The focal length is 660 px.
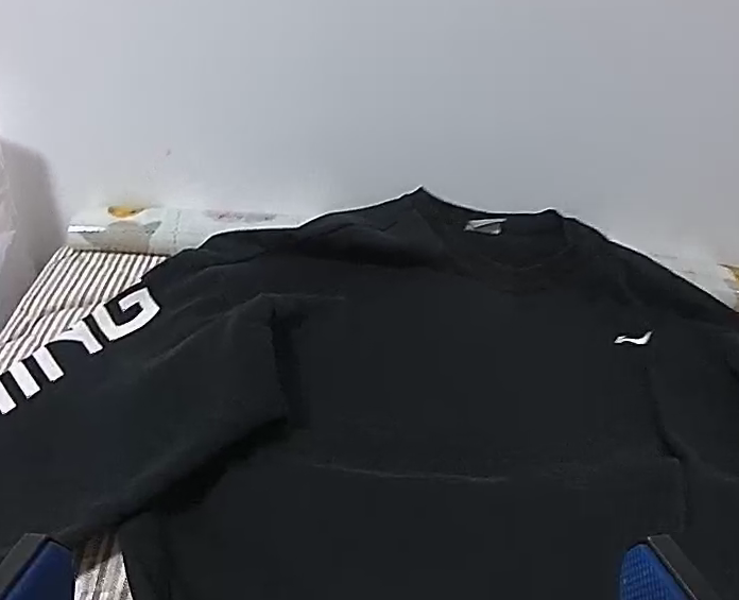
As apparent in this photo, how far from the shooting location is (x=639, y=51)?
64.9cm

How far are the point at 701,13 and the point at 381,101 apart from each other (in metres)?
0.393

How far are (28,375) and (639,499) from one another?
1.442 feet

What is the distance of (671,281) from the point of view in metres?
0.683

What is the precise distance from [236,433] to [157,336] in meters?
0.149

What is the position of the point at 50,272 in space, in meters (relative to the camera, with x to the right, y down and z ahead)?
(-0.313, -0.032, 0.587)

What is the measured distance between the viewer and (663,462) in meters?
0.431

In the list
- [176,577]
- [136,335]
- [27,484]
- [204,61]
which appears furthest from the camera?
[204,61]

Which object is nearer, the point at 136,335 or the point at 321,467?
the point at 321,467

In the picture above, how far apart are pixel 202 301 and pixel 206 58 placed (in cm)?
26.0

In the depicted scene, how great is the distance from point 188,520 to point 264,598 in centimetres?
6.6

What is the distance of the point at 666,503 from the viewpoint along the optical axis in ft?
1.267

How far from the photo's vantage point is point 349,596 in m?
0.303

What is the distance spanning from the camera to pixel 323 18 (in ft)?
1.997

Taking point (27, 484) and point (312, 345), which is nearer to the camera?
point (27, 484)

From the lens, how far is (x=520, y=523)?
36.3 cm

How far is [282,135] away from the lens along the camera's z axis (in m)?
0.654

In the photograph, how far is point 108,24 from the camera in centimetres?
58.4

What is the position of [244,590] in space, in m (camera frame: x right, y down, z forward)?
(-0.062, 0.145, 0.298)

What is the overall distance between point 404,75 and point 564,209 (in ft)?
0.777

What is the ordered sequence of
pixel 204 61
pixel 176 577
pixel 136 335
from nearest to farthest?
pixel 176 577 → pixel 136 335 → pixel 204 61

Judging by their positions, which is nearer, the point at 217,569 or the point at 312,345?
the point at 217,569

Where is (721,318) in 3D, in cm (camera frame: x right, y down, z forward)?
(40.3, 1.4, 66.8)
